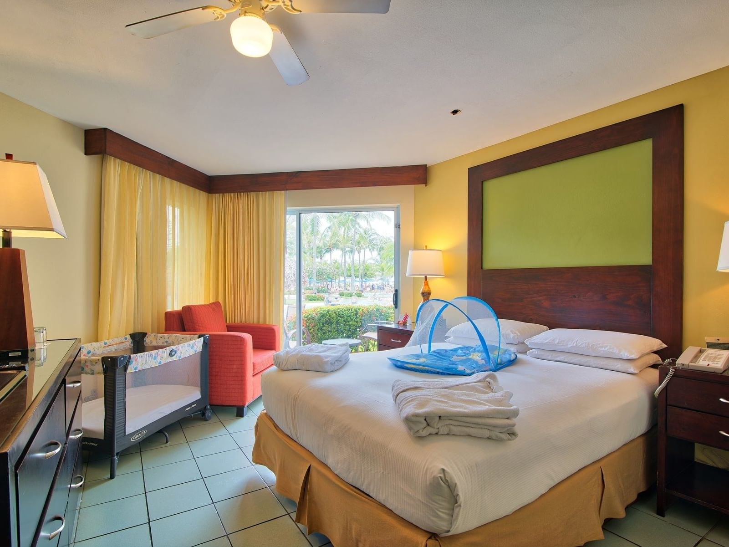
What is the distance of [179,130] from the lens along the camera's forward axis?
3188 mm

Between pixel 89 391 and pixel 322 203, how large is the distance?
2.84 metres

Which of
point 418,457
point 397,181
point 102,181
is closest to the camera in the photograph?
point 418,457

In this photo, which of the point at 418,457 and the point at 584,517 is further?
the point at 584,517

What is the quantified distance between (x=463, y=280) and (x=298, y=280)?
1.98m

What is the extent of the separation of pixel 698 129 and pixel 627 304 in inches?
45.6

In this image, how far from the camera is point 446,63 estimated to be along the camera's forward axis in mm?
2182

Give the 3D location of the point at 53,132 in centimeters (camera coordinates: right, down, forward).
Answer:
(-233, -106, 288)

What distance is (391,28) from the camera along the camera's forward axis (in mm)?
1879

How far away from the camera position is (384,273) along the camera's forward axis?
4.45 m

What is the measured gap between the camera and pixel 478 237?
365 cm

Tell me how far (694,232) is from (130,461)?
12.8 ft

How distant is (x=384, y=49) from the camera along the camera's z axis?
2.05 m

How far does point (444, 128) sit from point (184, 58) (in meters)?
1.95

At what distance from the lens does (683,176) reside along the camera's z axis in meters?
2.41

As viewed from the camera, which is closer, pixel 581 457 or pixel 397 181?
pixel 581 457

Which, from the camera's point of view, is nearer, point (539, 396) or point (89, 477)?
point (539, 396)

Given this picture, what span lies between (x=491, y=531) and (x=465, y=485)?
0.24 m

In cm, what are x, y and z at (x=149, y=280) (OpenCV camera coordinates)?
(-210, 7, 375)

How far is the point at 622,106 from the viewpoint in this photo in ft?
8.83

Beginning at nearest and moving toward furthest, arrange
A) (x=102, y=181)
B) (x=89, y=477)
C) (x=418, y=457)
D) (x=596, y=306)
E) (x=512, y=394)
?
(x=418, y=457)
(x=512, y=394)
(x=89, y=477)
(x=596, y=306)
(x=102, y=181)

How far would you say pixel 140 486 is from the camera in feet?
7.38

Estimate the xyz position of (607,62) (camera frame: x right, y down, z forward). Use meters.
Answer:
(1.39, -1.20, 2.19)
